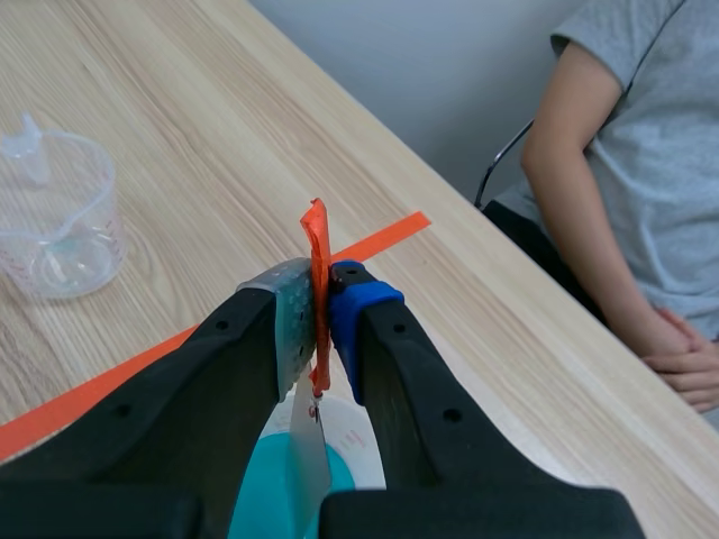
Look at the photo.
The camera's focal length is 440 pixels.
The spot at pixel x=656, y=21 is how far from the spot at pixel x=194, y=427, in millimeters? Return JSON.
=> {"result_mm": 747}
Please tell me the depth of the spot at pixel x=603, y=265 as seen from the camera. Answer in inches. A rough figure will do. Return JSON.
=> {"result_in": 23}
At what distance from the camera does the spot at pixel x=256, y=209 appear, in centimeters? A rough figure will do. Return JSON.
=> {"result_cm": 41}
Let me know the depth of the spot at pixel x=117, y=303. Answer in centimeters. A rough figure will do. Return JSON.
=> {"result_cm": 32}
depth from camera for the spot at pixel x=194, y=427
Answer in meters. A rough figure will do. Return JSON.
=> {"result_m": 0.07}
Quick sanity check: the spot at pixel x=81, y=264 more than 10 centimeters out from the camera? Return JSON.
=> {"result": true}
